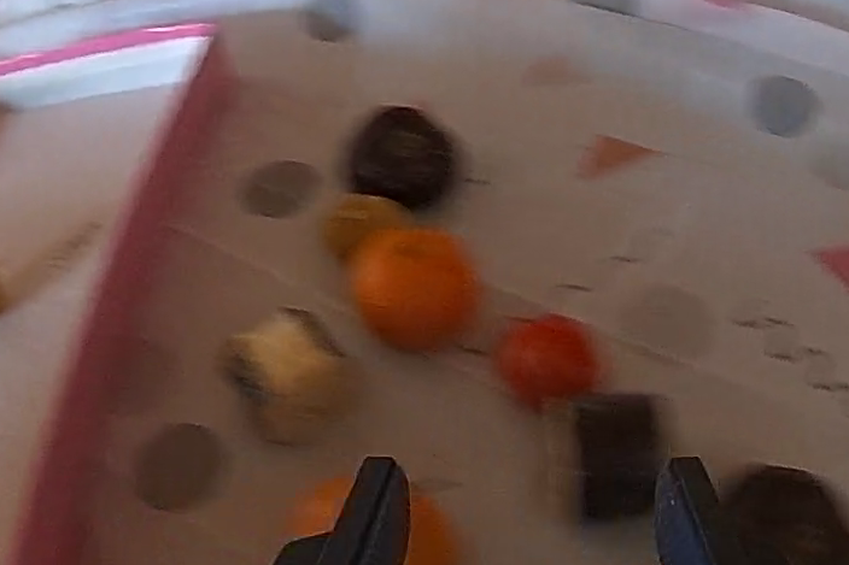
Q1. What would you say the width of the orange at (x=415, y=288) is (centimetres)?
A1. ~3.7 cm.

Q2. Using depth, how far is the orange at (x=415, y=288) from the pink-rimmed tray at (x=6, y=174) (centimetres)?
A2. ~24.0 cm.

